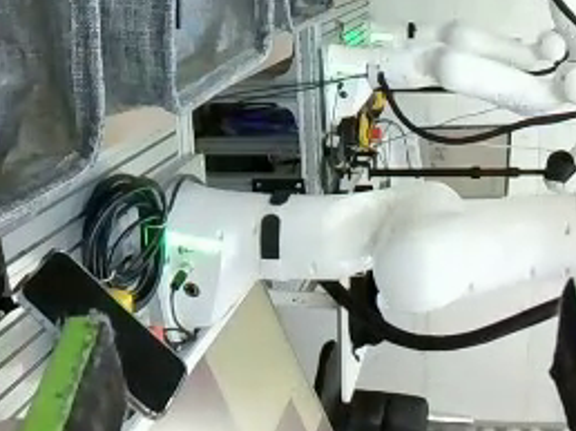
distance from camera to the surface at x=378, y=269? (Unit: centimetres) Around 98.4 centimetres
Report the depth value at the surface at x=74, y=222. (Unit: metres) Around 0.847 metres
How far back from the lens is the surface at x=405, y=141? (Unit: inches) Around 112.2 inches
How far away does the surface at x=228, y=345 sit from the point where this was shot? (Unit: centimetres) Around 119.7 centimetres
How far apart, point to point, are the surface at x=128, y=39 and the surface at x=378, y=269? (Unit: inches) Around 22.7 inches
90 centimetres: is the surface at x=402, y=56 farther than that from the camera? Yes
